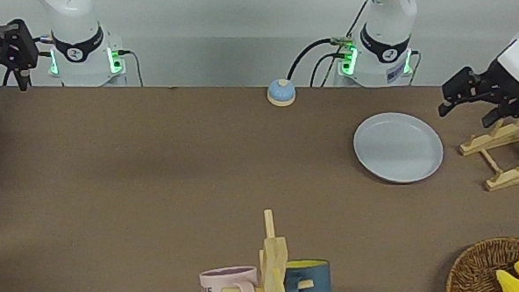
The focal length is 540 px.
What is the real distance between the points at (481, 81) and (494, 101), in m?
0.058
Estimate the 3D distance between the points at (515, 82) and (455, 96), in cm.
10.0
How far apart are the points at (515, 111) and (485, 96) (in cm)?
8.3
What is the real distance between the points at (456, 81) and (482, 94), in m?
0.048
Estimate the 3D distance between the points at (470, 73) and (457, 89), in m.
0.032
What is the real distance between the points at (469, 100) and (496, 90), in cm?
4.4
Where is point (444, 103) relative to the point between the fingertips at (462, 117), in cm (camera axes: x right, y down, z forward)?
-4.5, -2.2, -3.5
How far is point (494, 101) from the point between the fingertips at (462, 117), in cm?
7.1
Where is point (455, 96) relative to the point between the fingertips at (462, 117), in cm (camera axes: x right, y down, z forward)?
-3.6, -2.9, -5.8
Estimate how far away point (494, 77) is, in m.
0.857
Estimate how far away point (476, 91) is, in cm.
89.8
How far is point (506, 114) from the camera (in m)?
0.937
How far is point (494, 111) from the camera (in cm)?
96.0
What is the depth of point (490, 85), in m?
0.878
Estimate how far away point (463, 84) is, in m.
0.877
